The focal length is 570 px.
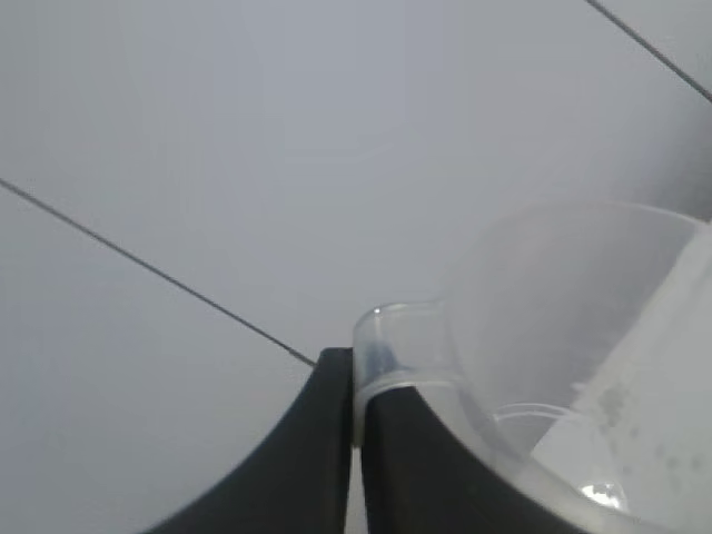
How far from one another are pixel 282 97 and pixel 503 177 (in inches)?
7.71

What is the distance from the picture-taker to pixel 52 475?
52.3 centimetres

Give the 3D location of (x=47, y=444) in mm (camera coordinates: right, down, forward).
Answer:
(-275, 168, 515)

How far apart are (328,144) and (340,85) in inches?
1.86

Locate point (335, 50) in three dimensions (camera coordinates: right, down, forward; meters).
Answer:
(-0.018, -0.158, 0.447)

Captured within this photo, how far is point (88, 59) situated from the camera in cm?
43.3

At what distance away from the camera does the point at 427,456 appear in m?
0.08

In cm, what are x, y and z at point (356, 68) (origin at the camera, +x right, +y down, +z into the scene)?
(-0.2, -14.6, 45.4)

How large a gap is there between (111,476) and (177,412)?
0.283 ft

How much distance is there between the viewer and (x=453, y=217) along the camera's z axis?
0.50 meters

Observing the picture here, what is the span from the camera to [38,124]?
44.2 cm

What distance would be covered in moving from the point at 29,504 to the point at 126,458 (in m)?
0.09

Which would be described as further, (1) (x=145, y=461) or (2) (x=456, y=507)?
(1) (x=145, y=461)

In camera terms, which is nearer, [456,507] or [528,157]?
[456,507]

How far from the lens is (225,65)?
0.44 metres

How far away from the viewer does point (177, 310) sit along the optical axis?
0.50m

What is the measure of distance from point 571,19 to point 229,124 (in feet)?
0.94

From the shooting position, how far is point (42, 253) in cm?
47.0

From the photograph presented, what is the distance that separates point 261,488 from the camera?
0.07 m

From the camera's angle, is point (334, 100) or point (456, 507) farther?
point (334, 100)

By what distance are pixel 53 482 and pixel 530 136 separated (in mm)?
518
